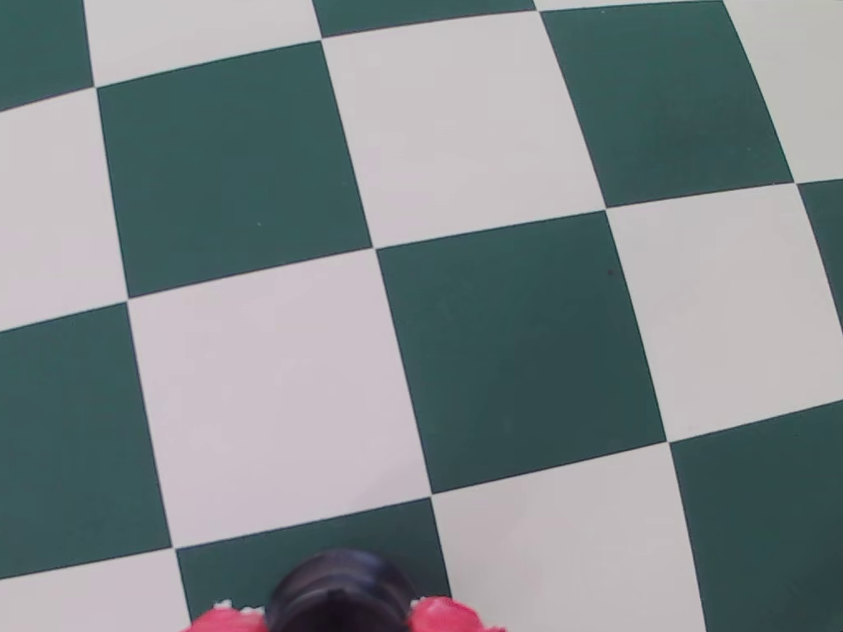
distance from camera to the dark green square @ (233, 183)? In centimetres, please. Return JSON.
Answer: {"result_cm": 15}
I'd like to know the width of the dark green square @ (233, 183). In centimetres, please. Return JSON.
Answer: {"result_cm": 4}
